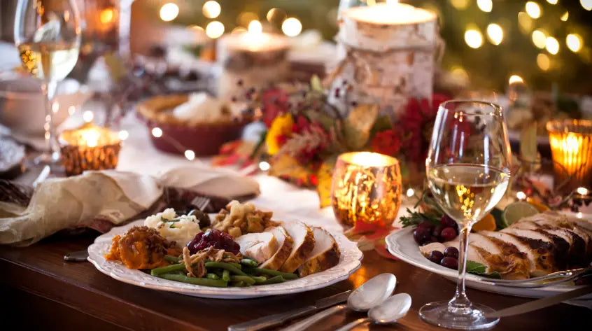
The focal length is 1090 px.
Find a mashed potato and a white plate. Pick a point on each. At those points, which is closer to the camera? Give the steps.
Mashed potato: at (174, 226), depth ≈ 128.7 cm
White plate: at (222, 293), depth ≈ 116.9 cm
Compare the depths: 116.9 < 128.7
Answer: white plate
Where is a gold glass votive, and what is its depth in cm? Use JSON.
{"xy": [366, 189], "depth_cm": 142.2}
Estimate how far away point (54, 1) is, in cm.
162.6
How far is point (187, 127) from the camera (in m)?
1.80
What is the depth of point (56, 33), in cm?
162.5
